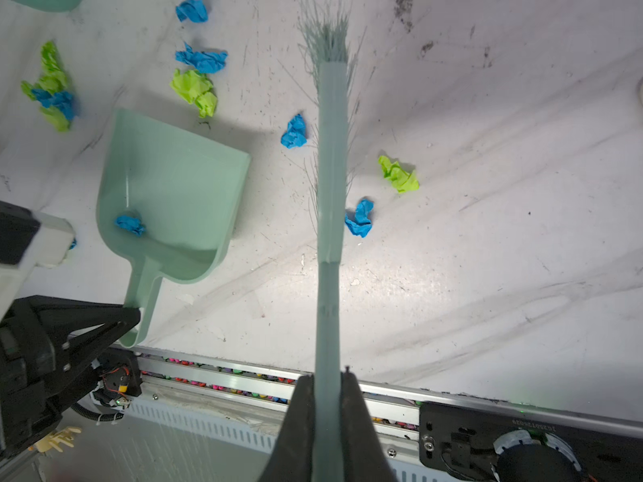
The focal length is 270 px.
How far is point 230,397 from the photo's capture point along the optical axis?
0.38 metres

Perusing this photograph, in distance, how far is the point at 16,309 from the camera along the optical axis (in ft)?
0.68

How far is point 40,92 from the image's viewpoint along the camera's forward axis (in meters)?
0.32

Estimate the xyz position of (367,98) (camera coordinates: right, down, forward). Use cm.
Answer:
(3.9, -11.4, 22.7)

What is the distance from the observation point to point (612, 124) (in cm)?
18.4

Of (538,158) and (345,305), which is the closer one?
(538,158)

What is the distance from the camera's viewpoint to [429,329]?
26.3 centimetres

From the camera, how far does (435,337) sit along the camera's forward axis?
0.26 metres

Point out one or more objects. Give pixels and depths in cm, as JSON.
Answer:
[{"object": "grey-green brush", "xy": [332, 166], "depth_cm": 9.3}]

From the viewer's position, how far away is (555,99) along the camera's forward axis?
0.19m

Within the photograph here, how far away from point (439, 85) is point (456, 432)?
1.016ft

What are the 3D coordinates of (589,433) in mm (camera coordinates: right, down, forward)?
(237, 159, 241)

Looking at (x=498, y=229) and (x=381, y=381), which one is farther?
(x=381, y=381)

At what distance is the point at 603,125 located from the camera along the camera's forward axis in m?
0.19

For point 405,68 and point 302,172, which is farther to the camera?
point 302,172

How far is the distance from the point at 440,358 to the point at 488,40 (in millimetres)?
256

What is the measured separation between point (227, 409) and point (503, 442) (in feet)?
1.08

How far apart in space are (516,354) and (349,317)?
0.503ft
